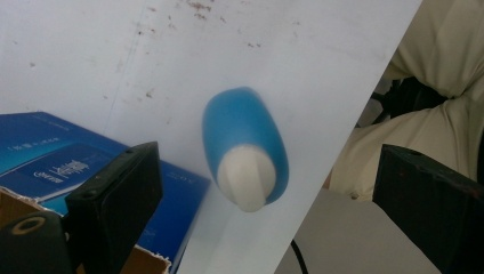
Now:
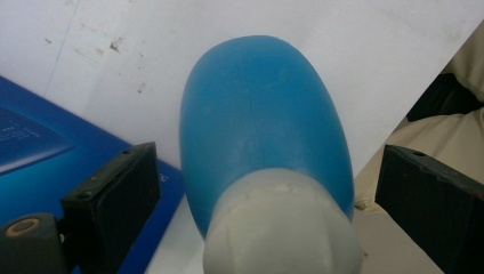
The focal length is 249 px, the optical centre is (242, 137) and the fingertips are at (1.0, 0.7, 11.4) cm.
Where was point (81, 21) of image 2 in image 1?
[126, 81]
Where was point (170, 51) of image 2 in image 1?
[186, 93]
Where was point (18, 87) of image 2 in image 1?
[87, 130]
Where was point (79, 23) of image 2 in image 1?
[125, 83]
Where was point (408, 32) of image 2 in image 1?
[348, 57]
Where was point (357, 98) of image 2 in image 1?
[320, 107]
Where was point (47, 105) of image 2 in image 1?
[107, 140]
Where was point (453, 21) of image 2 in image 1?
[378, 47]
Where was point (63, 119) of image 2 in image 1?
[119, 147]
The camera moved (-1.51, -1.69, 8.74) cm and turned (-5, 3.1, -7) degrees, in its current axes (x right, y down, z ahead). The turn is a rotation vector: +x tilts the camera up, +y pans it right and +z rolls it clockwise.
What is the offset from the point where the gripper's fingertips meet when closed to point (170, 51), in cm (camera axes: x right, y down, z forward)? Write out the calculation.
In image 1: (186, 93)
Lens distortion: small
Corrected for the turn = (186, 93) rotated by (5, -3.1, 7) degrees = (178, 62)
Disparity in y = 62 - 51 = 11 px
Pixels from centre = 62 - 137 = -75 px
Depth = (focal length × move down - pixels from centre × move ahead) / disparity = (249 × (-1.69) - (-75) × 8.74) / 11 = (-420.81 - (-655.5)) / 11 = 234.69 / 11 = 21.3 cm
Right of the camera = (x - centre x) × depth / focal length = (170 - 242) × 21.3 / 249 = -6.2 cm
Down from the camera = (y - centre y) × depth / focal length = (51 - 137) × 21.3 / 249 = -7.4 cm
From the fingertips = (right, down, depth) - fingertips = (-6.2, -7.4, 21.3) - (1.0, 0.7, 11.4) = (-7.2, -8.1, 9.9) cm
Between the fingers? no
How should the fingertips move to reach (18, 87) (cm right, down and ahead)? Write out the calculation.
In image 1: (87, 130)
Lens distortion: small
Corrected for the turn = (87, 130) rotated by (5, -3.1, 7) degrees = (69, 87)
Disparity in x = 69 - 18 = 51 px
Pixels from centre = 69 - 242 = -173 px
Depth = (focal length × move right - pixels from centre × move ahead) / disparity = (249 × (-1.51) - (-173) × 8.74) / 51 = (-375.99 - (-1512.02)) / 51 = 1136.03 / 51 = 22.3 cm
Right of the camera ≈ -20.3 cm
Down from the camera ≈ -4.5 cm
From the fingertips = (right, down, depth) - fingertips = (-20.3, -4.5, 22.3) - (1.0, 0.7, 11.4) = (-21.3, -5.2, 10.9) cm
Between the fingers? no
